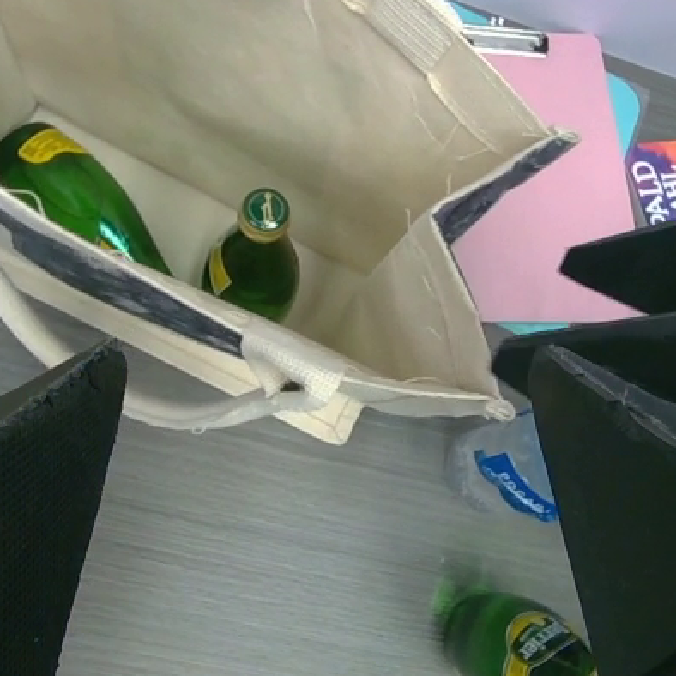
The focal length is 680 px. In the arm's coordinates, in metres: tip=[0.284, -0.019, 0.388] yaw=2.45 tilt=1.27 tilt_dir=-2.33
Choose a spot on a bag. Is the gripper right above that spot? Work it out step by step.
Bag: at (163, 11)
Going straight down, the gripper lands at: (232, 494)
Error right in the image ≈ -0.065 m
Error up in the image ≈ 0.248 m
Image right, in the arm's axes = (cos(yaw), sin(yaw)) = (cos(2.45), sin(2.45)) = (-0.770, 0.638)
Image up, in the arm's axes = (-sin(yaw), cos(yaw)) = (-0.638, -0.770)
Move = error right × image right + error up × image up = -0.065 × (-0.770, 0.638) + 0.248 × (-0.638, -0.770) = (-0.108, -0.232) m
Target = tip + move = (0.284, -0.019) + (-0.108, -0.232) = (0.176, -0.251) m
Distance to move = √((-0.108)² + (-0.232)²) = 0.256 m
Lined up (within 0.02 m)? 0.256 ≥ 0.02, so no
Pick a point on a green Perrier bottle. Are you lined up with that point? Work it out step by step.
Green Perrier bottle: at (507, 640)
Going straight down, the gripper lands at: (232, 494)
Error right in the image ≈ 0.160 m
Error up in the image ≈ -0.090 m
Image right, in the arm's axes = (cos(yaw), sin(yaw)) = (cos(2.45), sin(2.45)) = (-0.770, 0.638)
Image up, in the arm's axes = (-sin(yaw), cos(yaw)) = (-0.638, -0.770)
Move = error right × image right + error up × image up = 0.160 × (-0.770, 0.638) + (-0.090) × (-0.638, -0.770) = (-0.066, 0.171) m
Target = tip + move = (0.284, -0.019) + (-0.066, 0.171) = (0.218, 0.152) m
Distance to move = √((-0.066)² + 0.171²) = 0.183 m
Lined up (within 0.02 m)? 0.183 ≥ 0.02, so no
